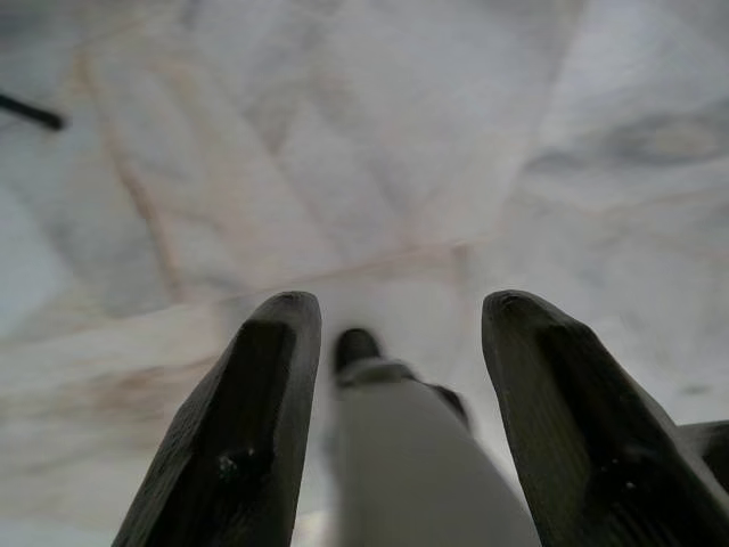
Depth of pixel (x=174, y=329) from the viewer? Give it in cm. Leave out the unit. 63.8
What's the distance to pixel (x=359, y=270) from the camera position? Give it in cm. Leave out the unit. 64.5
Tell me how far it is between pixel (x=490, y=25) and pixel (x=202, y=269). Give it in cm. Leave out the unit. 56.7
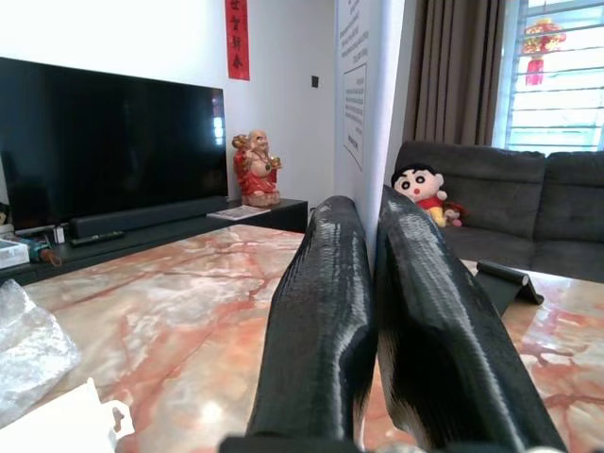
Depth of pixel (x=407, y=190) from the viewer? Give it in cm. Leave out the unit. 214.2
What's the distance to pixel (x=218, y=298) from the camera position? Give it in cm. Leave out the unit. 58.8
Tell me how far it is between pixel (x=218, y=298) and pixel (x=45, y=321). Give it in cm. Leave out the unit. 23.4
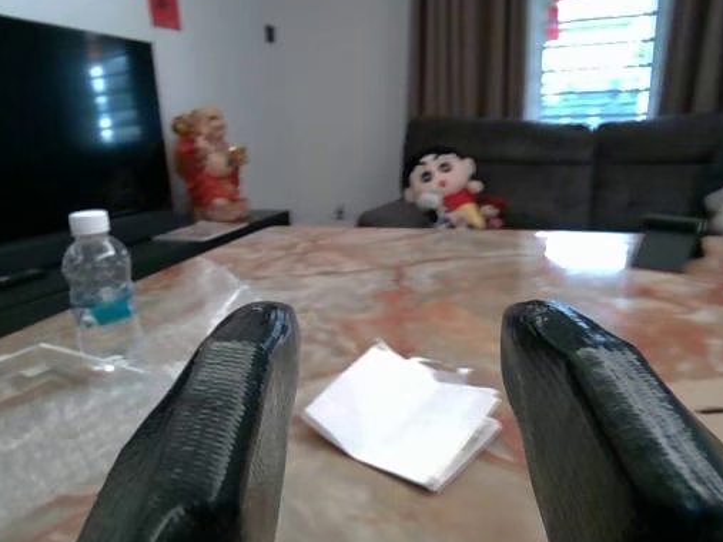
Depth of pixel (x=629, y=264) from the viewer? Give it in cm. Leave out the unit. 79.7
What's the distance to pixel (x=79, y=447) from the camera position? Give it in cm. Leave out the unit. 36.9
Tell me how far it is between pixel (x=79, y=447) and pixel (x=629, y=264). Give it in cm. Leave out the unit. 70.4
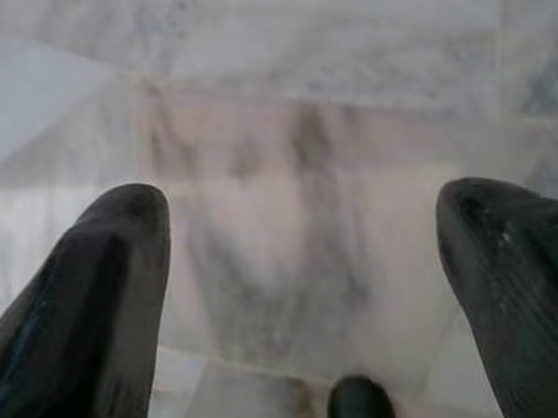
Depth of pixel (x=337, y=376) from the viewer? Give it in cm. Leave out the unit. 68.7
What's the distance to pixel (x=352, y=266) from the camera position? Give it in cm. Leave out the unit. 69.5
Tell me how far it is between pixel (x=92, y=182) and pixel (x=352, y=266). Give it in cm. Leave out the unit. 34.6
